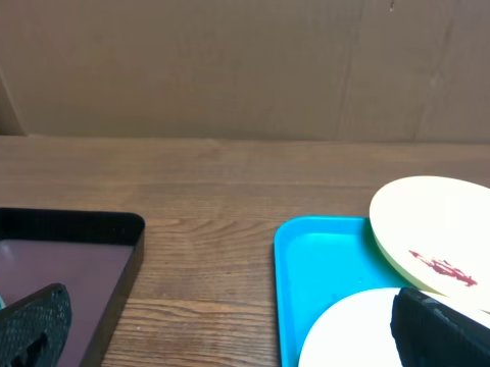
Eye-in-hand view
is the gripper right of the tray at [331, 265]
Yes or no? No
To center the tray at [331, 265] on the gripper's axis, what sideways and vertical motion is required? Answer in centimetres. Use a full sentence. In gripper coordinates, pointing the fingers straight at the tray at [331, 265] calls for a shift of 10.0 centimetres to the right and 14.8 centimetres down.
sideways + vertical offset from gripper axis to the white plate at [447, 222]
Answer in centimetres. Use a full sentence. To line the gripper up with the white plate at [447, 222] in its own frame, it should move 24.6 centimetres to the right and 13.2 centimetres down.
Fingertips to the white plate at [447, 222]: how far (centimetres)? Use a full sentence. From the fingertips, the distance to the white plate at [447, 222] comes to 37.4 centimetres.
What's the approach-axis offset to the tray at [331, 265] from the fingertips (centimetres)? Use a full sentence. The axial distance from the jaws to the tray at [331, 265] is 19.4 centimetres.
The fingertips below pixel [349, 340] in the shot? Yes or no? No.
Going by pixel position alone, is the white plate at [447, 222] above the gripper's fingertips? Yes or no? Yes.
